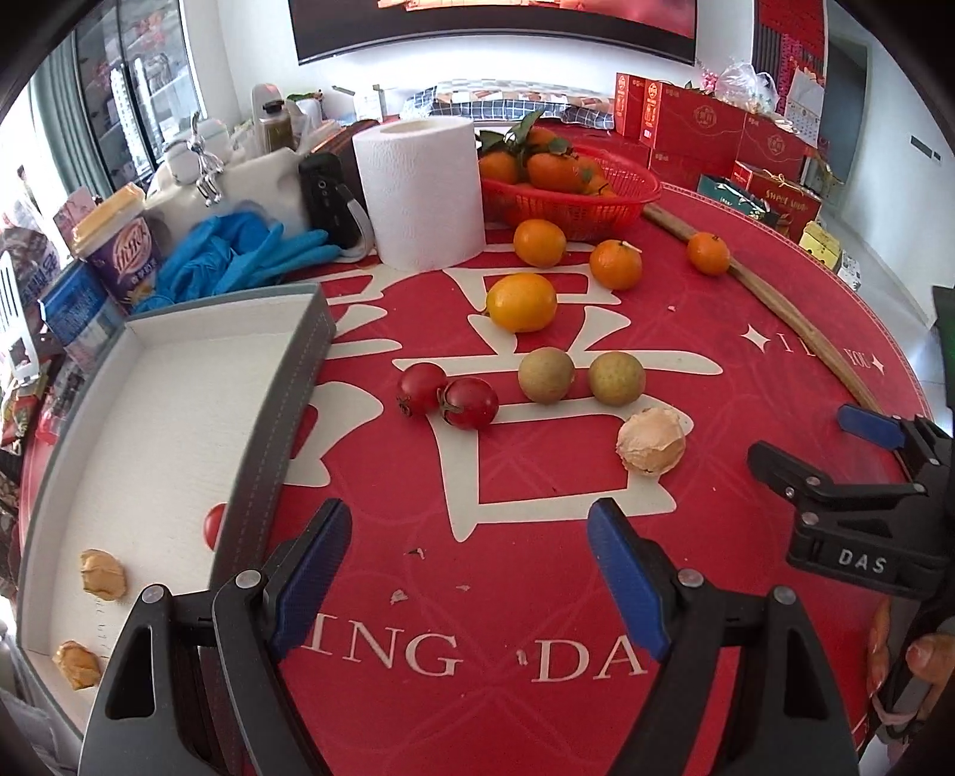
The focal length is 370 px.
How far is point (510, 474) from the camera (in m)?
0.152
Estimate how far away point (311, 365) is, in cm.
18.0
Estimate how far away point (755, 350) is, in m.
0.187
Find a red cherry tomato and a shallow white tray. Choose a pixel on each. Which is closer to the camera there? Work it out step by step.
Red cherry tomato: pixel (469, 402), depth ≈ 15.3 cm
Shallow white tray: pixel (210, 386), depth ≈ 19.0 cm
Depths: 15.3 < 19.0
Closer: red cherry tomato
